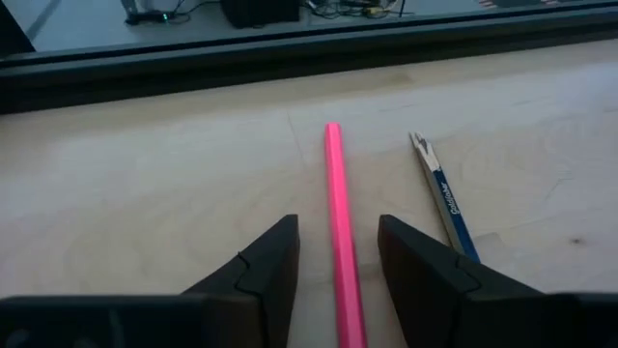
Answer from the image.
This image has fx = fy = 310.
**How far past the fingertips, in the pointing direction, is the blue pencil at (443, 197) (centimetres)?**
1.5 cm

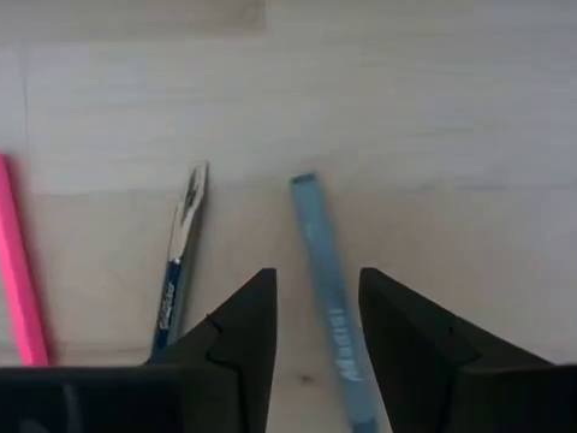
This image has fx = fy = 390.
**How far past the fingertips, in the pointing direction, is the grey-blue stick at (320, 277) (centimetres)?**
0.9 cm

